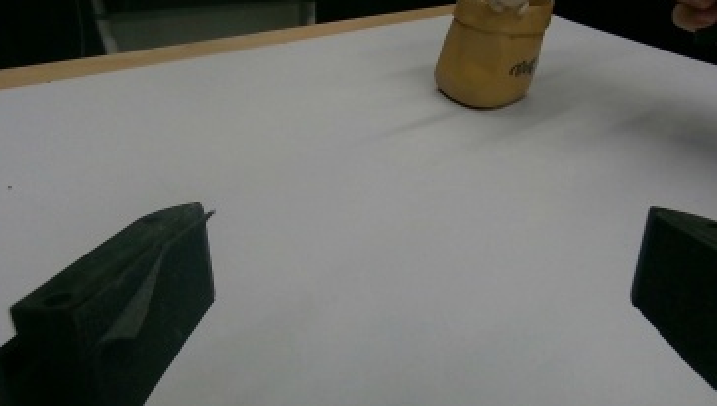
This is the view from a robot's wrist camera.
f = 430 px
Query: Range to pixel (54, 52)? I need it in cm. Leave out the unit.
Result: 141.5
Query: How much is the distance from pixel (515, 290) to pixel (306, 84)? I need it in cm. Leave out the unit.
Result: 24.7
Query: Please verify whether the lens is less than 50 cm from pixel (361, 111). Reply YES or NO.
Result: YES
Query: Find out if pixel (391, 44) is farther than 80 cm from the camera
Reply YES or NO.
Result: NO
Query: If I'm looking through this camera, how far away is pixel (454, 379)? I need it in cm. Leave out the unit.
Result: 16.0
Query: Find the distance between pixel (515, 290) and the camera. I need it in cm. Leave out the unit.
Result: 19.6
